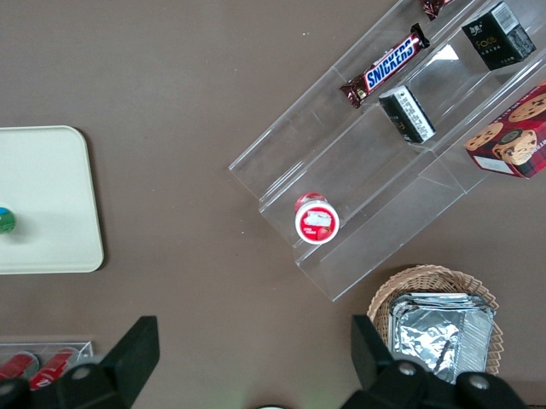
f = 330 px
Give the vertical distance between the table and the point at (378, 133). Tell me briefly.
It's 8.1 centimetres up.
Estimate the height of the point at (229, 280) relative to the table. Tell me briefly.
Its height is 0.0 centimetres.
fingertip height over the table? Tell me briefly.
The drop is 42.9 centimetres.
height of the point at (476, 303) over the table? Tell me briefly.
Its height is 7.6 centimetres.
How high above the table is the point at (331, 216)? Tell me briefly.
Its height is 17.1 centimetres.
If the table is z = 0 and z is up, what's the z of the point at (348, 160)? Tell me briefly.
Its height is 8.1 centimetres.
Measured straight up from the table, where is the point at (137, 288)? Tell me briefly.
It's 0.0 centimetres up.
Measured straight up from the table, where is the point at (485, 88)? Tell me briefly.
Its height is 3.8 centimetres.
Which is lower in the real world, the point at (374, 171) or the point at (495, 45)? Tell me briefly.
It's the point at (374, 171).
